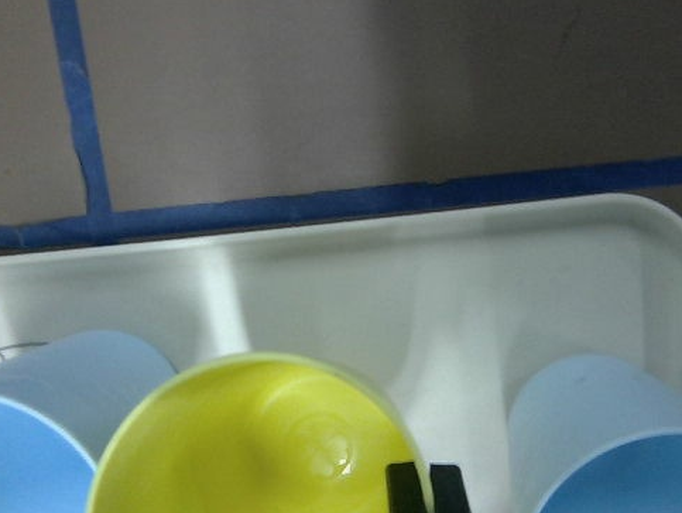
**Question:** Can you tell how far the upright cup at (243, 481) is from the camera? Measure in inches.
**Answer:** 8.0 in.

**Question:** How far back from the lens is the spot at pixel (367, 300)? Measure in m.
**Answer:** 0.236 m.

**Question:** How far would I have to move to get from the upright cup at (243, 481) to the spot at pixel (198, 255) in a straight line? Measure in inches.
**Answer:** 3.2 in.

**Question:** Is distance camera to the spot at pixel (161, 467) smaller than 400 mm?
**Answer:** Yes.

